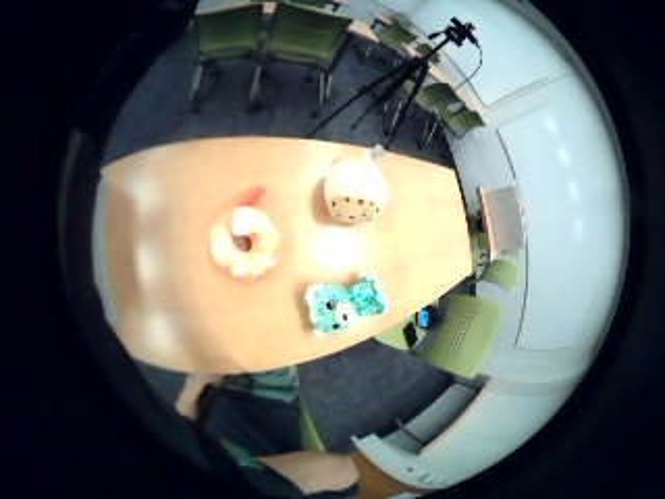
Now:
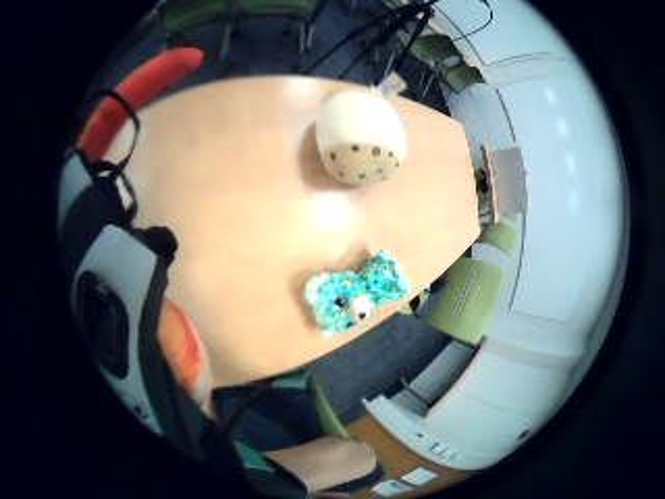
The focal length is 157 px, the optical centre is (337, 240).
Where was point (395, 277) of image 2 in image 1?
[374, 293]
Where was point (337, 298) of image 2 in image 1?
[328, 302]
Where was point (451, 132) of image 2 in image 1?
[442, 177]
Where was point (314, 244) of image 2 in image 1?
[316, 263]
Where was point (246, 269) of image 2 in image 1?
[265, 273]
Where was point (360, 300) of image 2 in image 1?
[345, 306]
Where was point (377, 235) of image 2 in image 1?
[365, 263]
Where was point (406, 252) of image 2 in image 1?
[389, 276]
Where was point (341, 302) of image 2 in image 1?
[331, 305]
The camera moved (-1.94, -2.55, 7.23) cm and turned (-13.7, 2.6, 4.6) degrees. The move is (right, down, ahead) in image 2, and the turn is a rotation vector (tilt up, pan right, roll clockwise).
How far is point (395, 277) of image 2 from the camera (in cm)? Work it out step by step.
In image 1: (374, 293)
Lens distortion: small
Corrected for the turn = (374, 293) rotated by (13.7, -2.6, -4.6) degrees = (367, 251)
Disparity in x = 367 - 395 = -28 px
Pixels from centre = 367 - 337 = 30 px
Depth = (focal length * move right - pixels from centre * move ahead) / disparity = (157 * (-1.94) - 30 * 7.23) / (-28) = (-304.58 - 216.9) / (-28) = -521.48 / (-28) = 18.6 cm
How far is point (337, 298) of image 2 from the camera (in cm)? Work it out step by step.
In image 1: (328, 302)
Lens distortion: small
Corrected for the turn = (328, 302) rotated by (13.7, -2.6, -4.6) degrees = (325, 263)
Disparity in y = 263 - 298 = -35 px
Pixels from centre = 263 - 240 = 23 px
Depth = (focal length * move down - pixels from centre * move ahead) / disparity = (157 * (-2.55) - 23 * 7.23) / (-35) = (-400.35 - 166.29) / (-35) = -566.64 / (-35) = 16.2 cm
